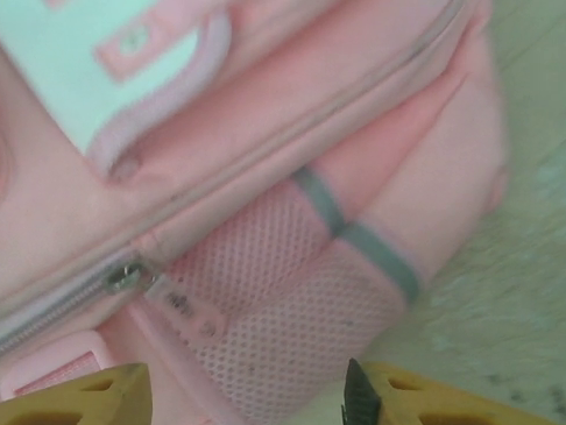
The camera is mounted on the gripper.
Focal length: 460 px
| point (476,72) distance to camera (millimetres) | 198 |
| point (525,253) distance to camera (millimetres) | 213 |
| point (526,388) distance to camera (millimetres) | 191 |
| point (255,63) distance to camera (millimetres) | 164 |
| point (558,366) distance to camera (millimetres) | 194 |
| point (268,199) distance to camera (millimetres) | 165 |
